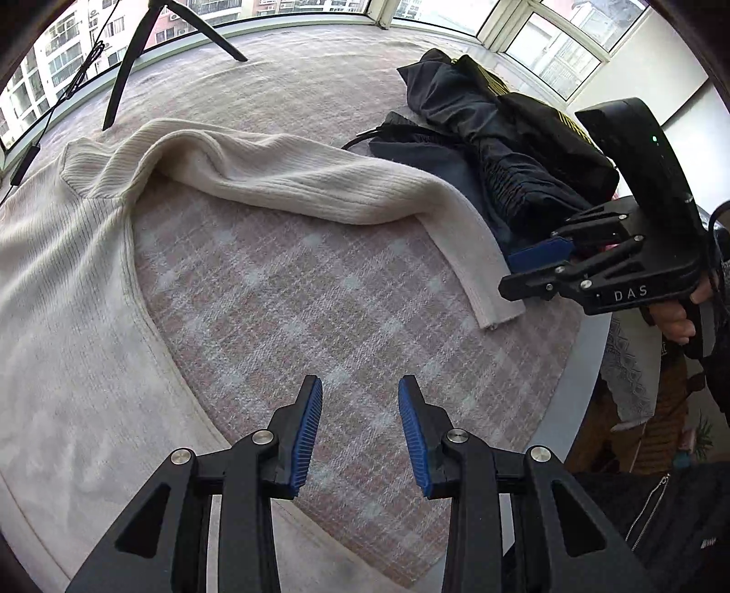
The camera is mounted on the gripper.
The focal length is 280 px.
Relative to the camera, the spot at x=397, y=358 sits at a depth of 6.7 inches.
From the spot at x=518, y=345 to the spot at x=481, y=512 it is 7.4 inches.
Given the spot at x=291, y=264 and the spot at x=398, y=101, the farther one from the lens is the spot at x=398, y=101.
From the viewpoint of this photo, the spot at x=368, y=447 is 5.8 inches away.
The distance between the lens and the spot at x=518, y=345 is 8.1 inches.
Weighing the spot at x=481, y=512 against the spot at x=375, y=300 for camera distance, the nearer is the spot at x=481, y=512.
The 3D distance between the spot at x=398, y=101 and the spot at x=368, y=447 comes to 13.6 inches.
